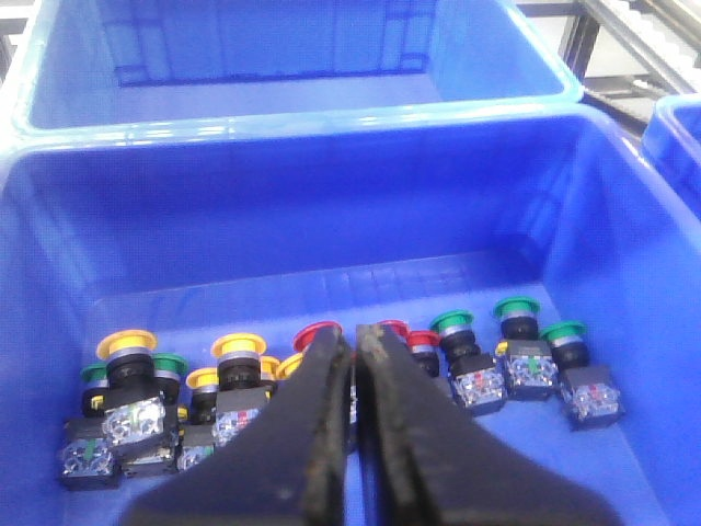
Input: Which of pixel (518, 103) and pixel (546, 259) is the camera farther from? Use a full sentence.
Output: Out of pixel (518, 103) and pixel (546, 259), the one further from the camera is pixel (546, 259).
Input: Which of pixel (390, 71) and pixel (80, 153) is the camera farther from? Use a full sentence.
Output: Out of pixel (390, 71) and pixel (80, 153), the one further from the camera is pixel (390, 71).
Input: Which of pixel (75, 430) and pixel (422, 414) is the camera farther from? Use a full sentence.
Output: Out of pixel (75, 430) and pixel (422, 414), the one further from the camera is pixel (75, 430).
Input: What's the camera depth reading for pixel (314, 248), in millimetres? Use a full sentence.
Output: The camera's distance to pixel (314, 248) comes out to 457 mm.
